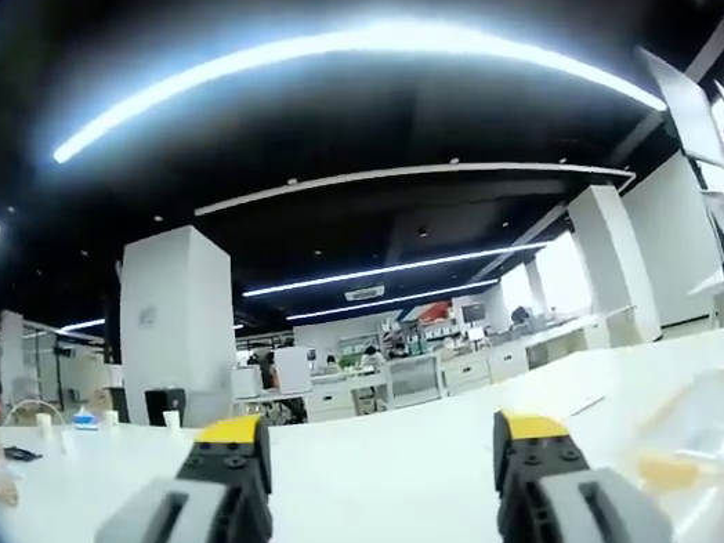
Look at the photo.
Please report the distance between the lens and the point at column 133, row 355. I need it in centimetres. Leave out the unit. 224.3
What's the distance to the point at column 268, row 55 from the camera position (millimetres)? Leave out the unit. 1309
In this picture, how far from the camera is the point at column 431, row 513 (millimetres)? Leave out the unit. 252
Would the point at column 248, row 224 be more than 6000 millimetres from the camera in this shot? No.
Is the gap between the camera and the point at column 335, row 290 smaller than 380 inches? Yes.
